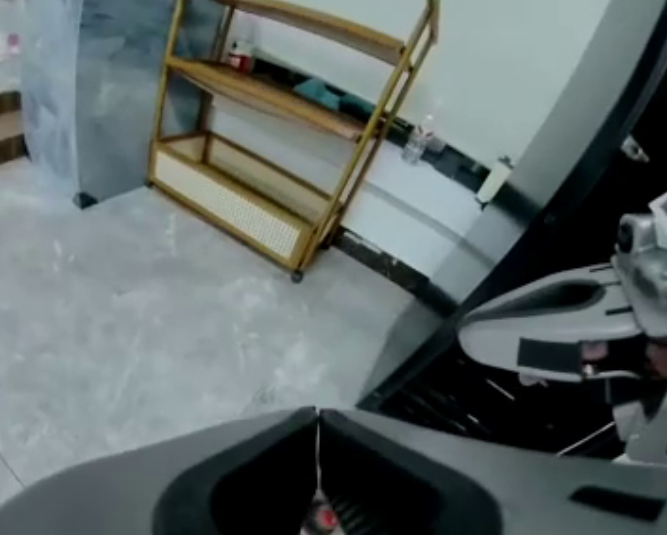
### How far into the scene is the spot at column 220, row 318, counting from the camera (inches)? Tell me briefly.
The spot at column 220, row 318 sits about 26.7 inches away.

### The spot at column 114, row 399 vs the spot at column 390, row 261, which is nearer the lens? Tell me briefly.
The nearer one is the spot at column 114, row 399.

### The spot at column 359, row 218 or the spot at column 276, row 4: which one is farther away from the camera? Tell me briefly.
The spot at column 359, row 218 is more distant.

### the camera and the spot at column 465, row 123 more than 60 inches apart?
Nope

